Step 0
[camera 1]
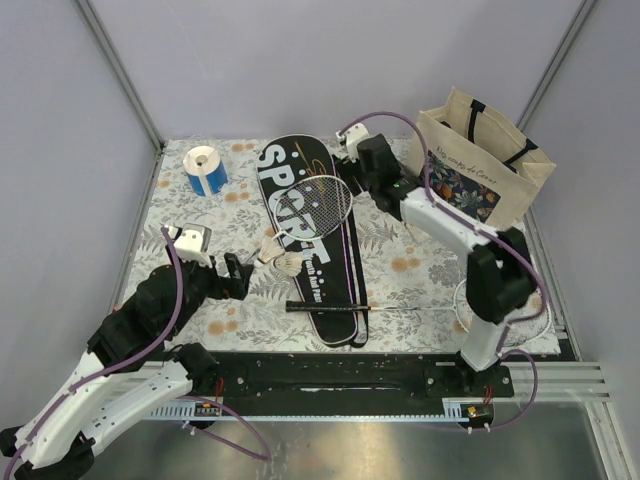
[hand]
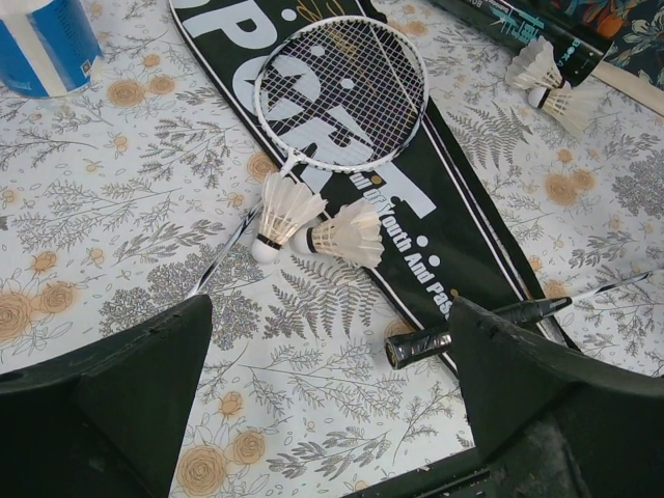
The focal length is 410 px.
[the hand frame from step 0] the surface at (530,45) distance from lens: 21.2 inches
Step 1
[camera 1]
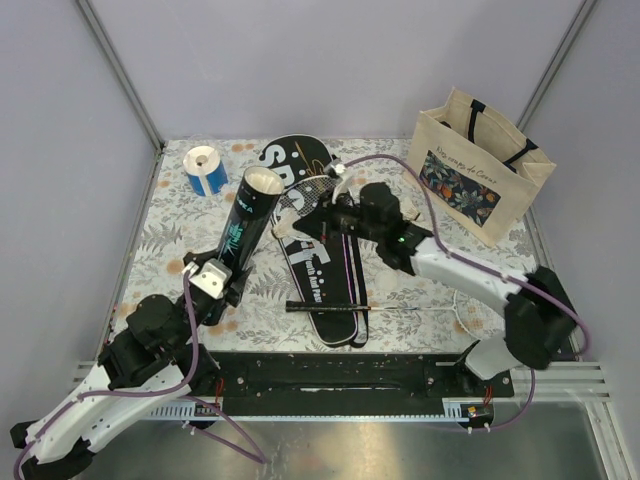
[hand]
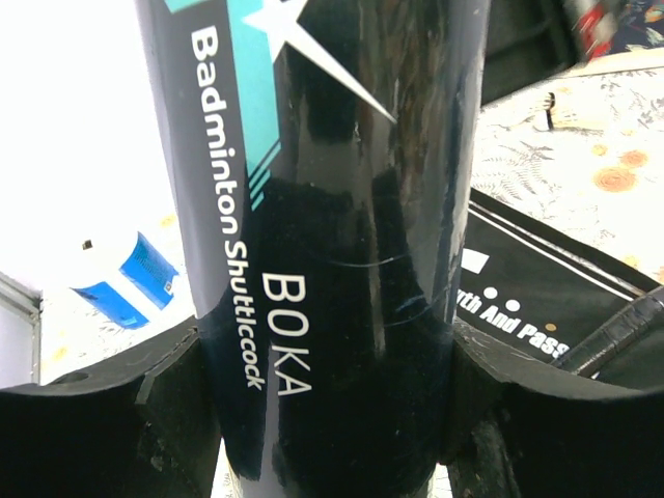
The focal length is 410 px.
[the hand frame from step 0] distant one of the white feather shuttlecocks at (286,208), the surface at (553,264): The surface at (553,264)
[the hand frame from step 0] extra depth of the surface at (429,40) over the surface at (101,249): 7.0 inches
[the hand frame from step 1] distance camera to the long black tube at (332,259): 2.8 inches
